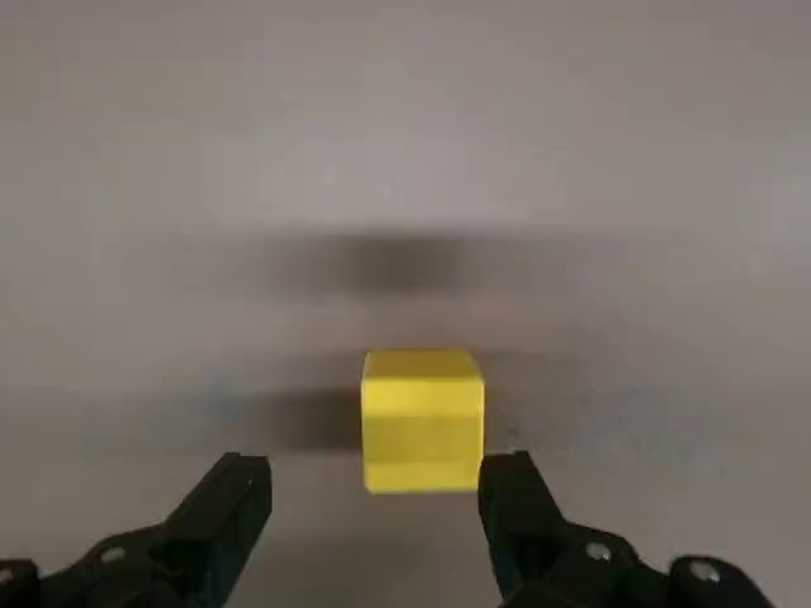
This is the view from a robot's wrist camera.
Is the width of the yellow block above 0.09m?
Answer:
No
distance from camera to the yellow block?
Answer:
0.198m
